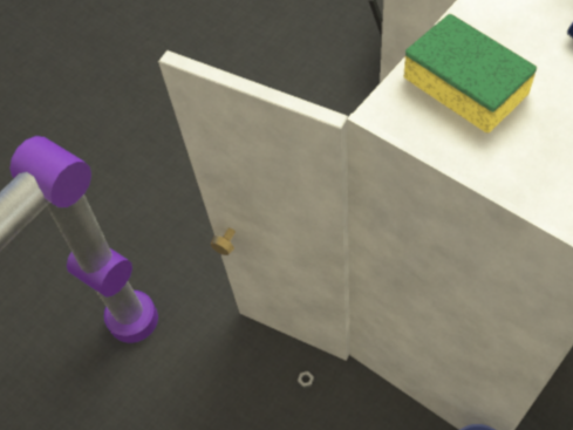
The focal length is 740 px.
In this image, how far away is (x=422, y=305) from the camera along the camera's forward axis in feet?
2.530

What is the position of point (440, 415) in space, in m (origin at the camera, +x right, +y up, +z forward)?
(0.210, -0.274, 0.993)

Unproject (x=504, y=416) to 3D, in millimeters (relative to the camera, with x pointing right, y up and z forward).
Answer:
(255, -236, 847)

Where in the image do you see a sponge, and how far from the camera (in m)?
[469, 72], 0.579 m

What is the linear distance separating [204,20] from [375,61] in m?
0.336

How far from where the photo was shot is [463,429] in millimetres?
885

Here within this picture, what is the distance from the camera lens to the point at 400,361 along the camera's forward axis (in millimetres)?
940

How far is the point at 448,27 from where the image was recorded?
60.5cm

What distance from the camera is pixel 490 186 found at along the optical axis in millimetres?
561

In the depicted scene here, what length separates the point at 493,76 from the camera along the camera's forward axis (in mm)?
575

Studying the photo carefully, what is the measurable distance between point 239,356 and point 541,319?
53.5 centimetres

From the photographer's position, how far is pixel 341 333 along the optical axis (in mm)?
970

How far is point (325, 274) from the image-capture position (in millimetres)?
845
